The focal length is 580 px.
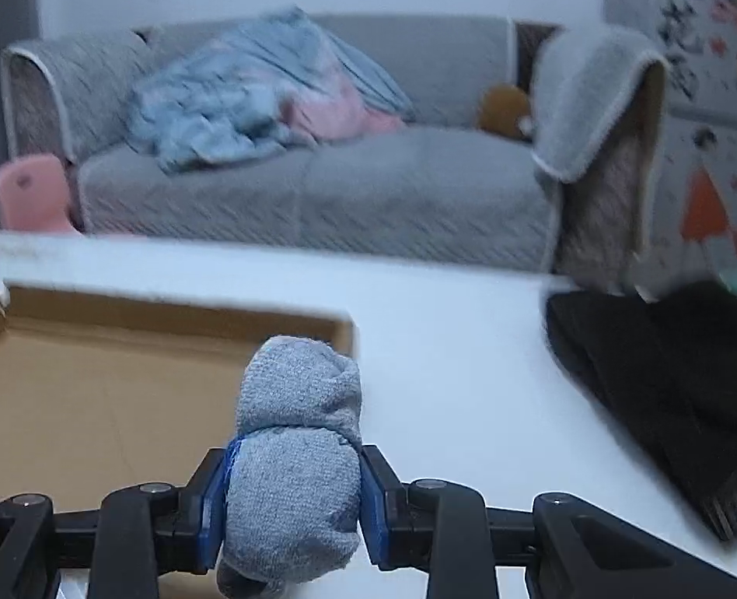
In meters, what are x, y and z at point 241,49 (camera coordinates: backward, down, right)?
(-1.543, -0.730, -0.349)

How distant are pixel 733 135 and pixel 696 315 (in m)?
1.240

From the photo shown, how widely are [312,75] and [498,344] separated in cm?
132.5

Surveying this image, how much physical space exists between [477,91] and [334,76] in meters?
0.425

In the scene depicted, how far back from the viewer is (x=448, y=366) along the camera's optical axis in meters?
0.436

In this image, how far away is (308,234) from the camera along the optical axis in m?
1.302

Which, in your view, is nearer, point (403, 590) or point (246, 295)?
point (403, 590)

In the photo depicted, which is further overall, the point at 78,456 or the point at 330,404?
the point at 78,456

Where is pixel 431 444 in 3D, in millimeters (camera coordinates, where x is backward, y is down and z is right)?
(-355, 90, 41)

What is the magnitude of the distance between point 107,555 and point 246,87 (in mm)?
1490

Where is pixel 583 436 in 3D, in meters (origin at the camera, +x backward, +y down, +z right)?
(-0.364, 0.089, 0.146)

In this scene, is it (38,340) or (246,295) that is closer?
(38,340)

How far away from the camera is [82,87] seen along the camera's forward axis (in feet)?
4.426

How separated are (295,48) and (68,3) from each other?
100.8cm

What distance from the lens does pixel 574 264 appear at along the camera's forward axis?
1281mm

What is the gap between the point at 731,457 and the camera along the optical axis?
277mm

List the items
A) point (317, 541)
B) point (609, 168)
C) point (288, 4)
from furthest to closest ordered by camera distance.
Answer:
point (288, 4) > point (609, 168) > point (317, 541)

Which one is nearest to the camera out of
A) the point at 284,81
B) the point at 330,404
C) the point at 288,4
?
the point at 330,404

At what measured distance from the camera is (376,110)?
1.618 metres

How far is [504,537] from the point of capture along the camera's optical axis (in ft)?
0.301

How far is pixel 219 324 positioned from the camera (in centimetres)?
42.5

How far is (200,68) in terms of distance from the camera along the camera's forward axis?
150.4 centimetres

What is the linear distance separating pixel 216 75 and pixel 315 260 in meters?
1.086
